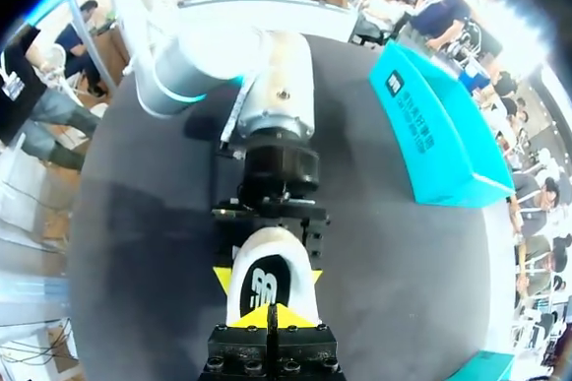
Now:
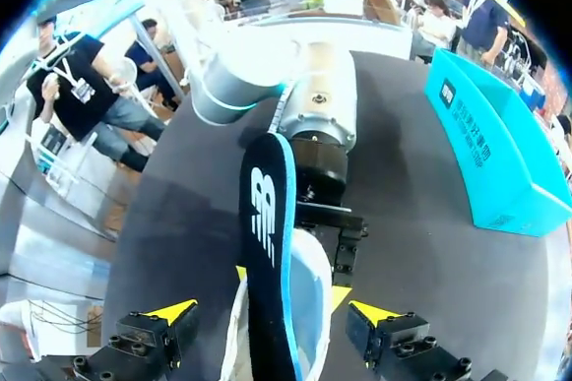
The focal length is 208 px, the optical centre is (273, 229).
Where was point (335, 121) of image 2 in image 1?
[298, 119]
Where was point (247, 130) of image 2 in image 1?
[192, 119]
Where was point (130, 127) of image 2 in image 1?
[57, 121]
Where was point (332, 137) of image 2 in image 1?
[293, 132]
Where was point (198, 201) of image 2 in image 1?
[151, 201]
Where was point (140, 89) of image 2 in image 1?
[66, 76]
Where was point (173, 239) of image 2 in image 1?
[132, 247]
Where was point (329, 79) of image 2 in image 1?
[289, 71]
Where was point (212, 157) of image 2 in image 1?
[158, 150]
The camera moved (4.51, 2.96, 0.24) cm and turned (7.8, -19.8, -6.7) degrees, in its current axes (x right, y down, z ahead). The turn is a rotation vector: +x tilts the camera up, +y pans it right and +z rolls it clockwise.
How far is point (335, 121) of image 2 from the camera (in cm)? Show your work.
Match in image 1: (298, 119)
Lens distortion: too large to triangulate
Depth by eye: about 19.5 cm
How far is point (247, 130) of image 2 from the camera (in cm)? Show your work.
Match in image 1: (192, 119)
Lens distortion: too large to triangulate
Depth by eye: about 35.7 cm
